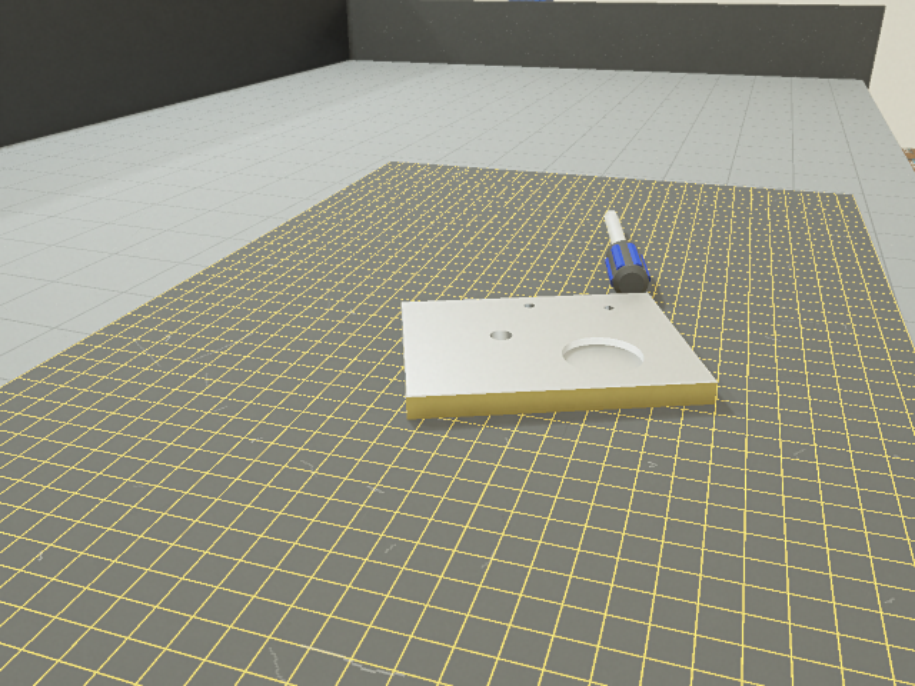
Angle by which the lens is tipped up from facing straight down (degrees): 64 degrees
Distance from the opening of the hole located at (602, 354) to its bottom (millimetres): 4 millimetres
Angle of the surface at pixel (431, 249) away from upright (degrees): 90 degrees
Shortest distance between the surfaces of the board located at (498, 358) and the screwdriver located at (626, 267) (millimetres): 13 millimetres
